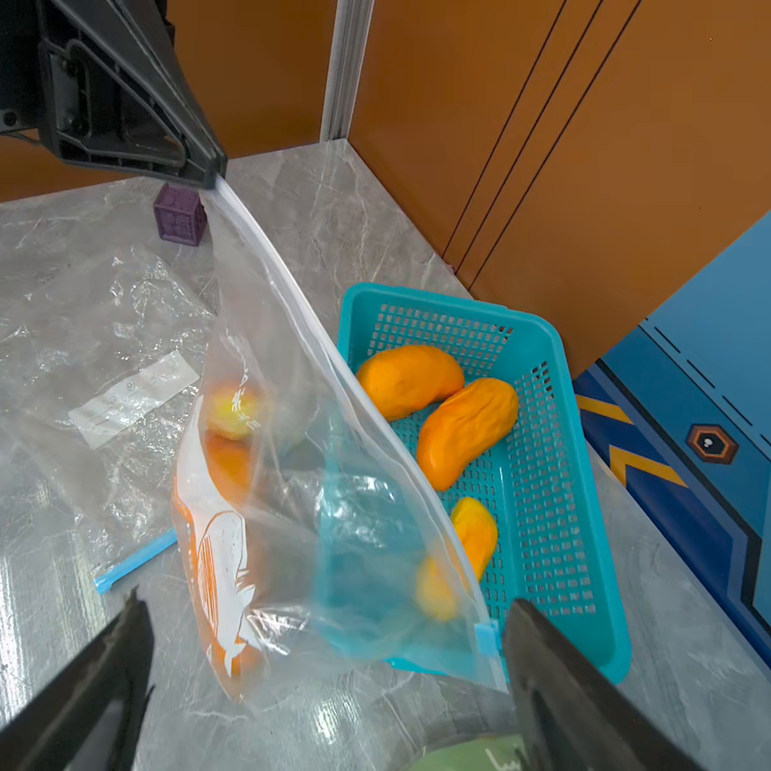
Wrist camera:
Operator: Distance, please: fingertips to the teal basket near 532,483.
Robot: 0.449 m
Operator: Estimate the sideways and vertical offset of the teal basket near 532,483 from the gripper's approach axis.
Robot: right: 0.223 m, down: 0.225 m
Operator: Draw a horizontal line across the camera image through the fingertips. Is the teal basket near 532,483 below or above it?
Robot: above
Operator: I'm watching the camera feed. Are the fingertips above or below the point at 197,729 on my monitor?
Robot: above
